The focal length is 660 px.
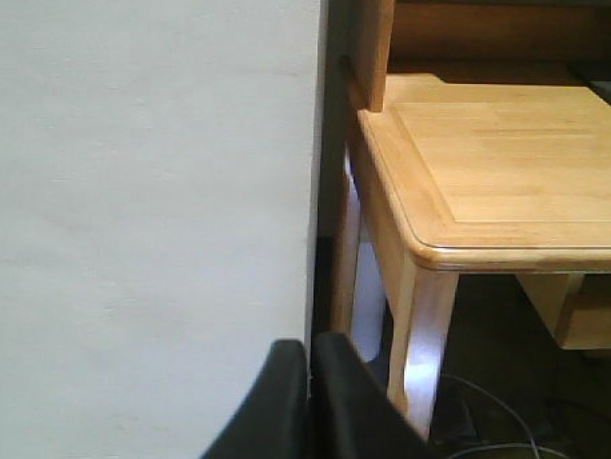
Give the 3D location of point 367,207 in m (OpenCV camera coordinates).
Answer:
(0.071, -0.025, 0.748)

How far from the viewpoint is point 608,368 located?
1531mm

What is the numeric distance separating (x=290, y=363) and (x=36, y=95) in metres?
0.720

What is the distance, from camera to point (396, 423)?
0.289ft

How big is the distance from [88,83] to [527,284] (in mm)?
513

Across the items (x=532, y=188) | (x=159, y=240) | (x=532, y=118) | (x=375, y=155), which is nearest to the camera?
(x=532, y=188)

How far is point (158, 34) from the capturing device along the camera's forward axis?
71.2 centimetres

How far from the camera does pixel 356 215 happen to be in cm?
95.5

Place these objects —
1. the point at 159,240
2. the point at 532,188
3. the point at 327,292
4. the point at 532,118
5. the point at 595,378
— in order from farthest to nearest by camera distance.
the point at 595,378
the point at 327,292
the point at 159,240
the point at 532,118
the point at 532,188

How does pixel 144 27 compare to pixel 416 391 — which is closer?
pixel 416 391

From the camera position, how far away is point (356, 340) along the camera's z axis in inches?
50.74

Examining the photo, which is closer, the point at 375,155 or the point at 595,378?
the point at 375,155

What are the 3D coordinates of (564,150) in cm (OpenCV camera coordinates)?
(27.8, -8.5, 70.6)

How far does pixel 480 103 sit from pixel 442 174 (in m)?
0.219

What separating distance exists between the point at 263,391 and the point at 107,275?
0.817 m

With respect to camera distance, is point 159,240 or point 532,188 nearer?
point 532,188

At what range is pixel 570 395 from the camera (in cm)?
145.1

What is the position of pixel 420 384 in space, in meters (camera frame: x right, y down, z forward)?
(0.111, 0.149, 0.637)

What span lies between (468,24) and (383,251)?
18.23 inches

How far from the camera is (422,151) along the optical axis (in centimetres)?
69.2

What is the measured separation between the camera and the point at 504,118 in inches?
30.80

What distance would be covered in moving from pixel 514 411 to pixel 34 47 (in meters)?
1.164

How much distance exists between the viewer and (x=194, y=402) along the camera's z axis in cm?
100.3
